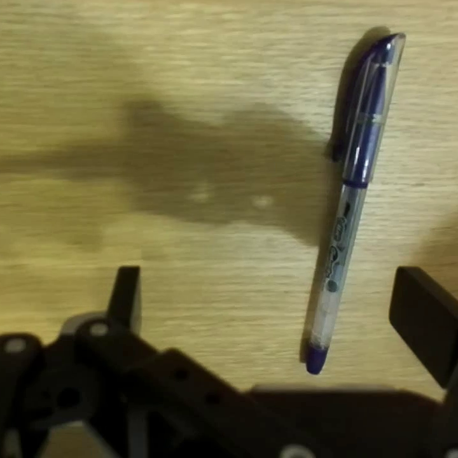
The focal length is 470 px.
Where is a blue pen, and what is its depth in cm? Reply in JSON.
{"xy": [364, 152], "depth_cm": 17.2}
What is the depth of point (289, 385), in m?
0.224
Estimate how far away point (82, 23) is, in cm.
15.9
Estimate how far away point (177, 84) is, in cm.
16.8
